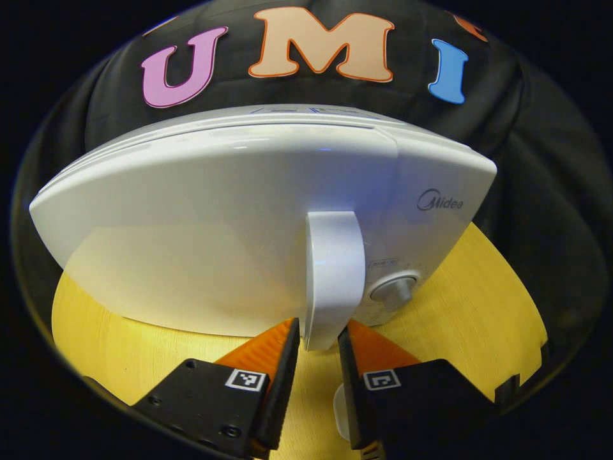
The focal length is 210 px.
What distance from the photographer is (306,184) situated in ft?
0.240

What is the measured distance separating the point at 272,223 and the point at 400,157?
0.059 metres

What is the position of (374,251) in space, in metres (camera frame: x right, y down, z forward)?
(0.035, 0.012, 0.100)

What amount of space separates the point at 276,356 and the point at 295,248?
66 mm

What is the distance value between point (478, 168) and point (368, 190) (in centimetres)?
6.2

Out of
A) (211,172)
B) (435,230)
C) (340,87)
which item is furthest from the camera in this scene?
(340,87)

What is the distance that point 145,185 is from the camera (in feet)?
0.217

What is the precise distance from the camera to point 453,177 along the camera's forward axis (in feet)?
0.236

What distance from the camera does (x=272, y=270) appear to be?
4.23 inches

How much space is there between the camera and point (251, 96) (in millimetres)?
386

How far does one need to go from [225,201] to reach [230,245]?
0.027m

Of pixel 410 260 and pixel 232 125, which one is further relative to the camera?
pixel 410 260

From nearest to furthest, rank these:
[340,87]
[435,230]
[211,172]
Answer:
[211,172], [435,230], [340,87]

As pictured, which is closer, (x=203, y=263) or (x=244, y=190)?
(x=244, y=190)

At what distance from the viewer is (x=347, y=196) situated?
0.254 ft

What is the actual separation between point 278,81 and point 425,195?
489 mm

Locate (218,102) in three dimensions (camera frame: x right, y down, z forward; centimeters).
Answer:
(-23.0, -37.3, 39.3)

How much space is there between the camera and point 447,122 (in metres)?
0.403

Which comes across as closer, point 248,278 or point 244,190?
point 244,190

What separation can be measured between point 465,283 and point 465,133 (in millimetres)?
522

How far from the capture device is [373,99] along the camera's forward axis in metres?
0.384

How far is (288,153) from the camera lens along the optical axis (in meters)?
0.064

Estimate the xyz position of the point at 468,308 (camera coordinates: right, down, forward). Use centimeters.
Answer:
(24.3, 13.4, 21.4)
